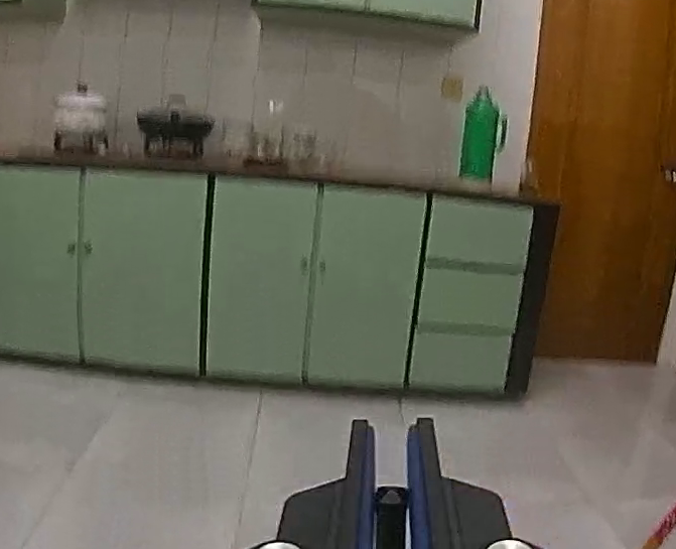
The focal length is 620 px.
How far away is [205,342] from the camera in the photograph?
2151mm

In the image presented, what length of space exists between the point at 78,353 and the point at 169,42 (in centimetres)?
130.5

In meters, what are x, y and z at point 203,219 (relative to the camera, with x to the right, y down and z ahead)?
(-0.455, -0.185, 2.044)

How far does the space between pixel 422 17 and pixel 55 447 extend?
182.0 cm

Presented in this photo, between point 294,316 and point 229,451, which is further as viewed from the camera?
point 294,316

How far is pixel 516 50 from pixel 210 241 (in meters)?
1.515

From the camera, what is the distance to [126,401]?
77.97 inches

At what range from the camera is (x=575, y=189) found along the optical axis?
2611 mm

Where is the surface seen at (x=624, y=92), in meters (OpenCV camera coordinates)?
(1.290, -0.838, 2.514)

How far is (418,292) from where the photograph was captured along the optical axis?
2.124m

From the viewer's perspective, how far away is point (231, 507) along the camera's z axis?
1.480 metres

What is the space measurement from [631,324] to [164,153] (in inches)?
89.25

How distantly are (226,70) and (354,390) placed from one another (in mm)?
1390

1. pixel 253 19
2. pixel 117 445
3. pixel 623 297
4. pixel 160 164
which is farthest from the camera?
pixel 623 297

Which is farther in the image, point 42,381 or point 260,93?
point 260,93

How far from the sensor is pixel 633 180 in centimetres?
261.6

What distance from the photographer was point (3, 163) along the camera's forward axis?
196.7 centimetres

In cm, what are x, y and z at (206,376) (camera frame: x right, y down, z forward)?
(-48.7, 37.1, 221.8)

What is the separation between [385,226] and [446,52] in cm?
91.2

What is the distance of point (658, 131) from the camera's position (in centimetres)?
256.2

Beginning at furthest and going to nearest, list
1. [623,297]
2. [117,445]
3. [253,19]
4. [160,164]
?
[623,297]
[253,19]
[160,164]
[117,445]

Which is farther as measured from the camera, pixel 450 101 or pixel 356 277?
pixel 450 101

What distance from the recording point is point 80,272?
2073 millimetres
